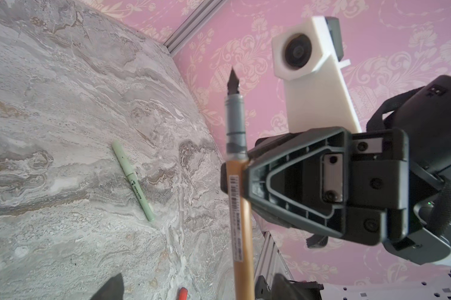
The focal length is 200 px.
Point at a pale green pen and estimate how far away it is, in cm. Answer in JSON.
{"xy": [118, 150], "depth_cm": 33.5}
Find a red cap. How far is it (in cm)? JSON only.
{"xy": [182, 296], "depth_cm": 31.6}
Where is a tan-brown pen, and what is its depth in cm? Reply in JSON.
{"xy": [236, 150], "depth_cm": 9.8}
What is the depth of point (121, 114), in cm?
38.6
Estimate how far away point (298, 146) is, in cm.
11.3
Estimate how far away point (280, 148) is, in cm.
11.5
